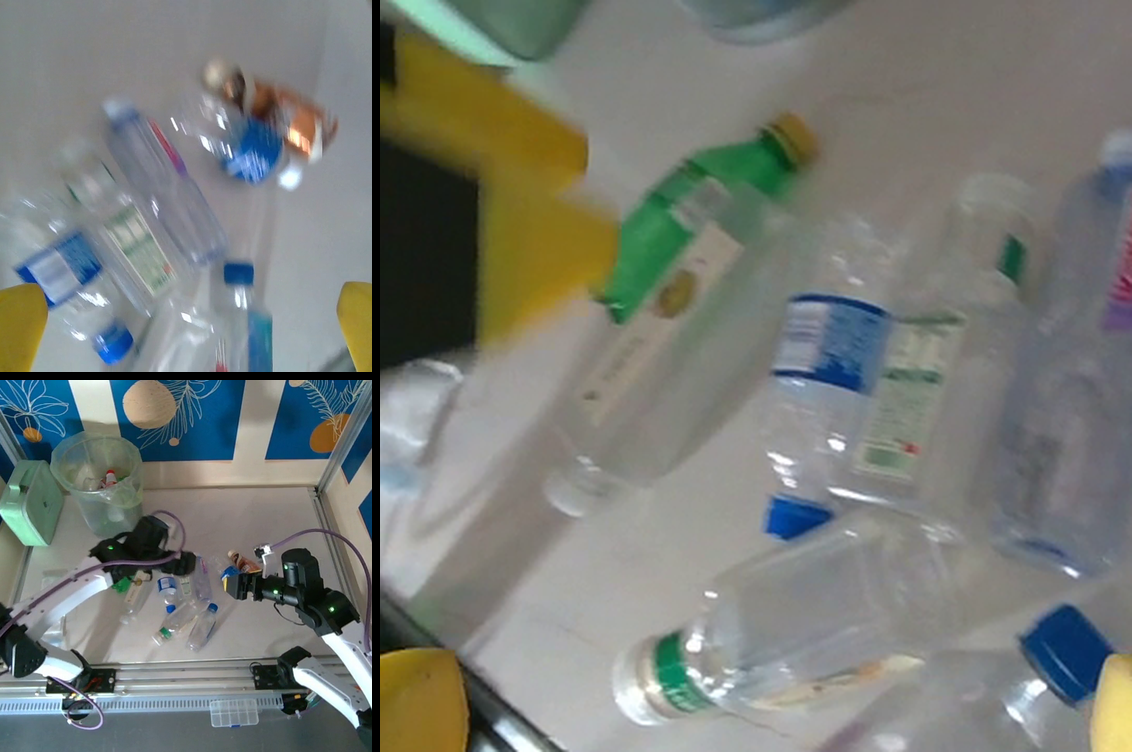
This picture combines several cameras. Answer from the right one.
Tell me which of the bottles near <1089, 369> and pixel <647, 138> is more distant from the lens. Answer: Pixel <647, 138>
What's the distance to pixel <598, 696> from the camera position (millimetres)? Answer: 434 mm
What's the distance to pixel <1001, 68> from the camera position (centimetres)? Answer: 44.4 cm
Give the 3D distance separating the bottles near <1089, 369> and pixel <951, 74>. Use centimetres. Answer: 23.3 cm
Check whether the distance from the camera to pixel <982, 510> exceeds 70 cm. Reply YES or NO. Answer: NO
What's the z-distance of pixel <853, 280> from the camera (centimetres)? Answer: 38.0 cm
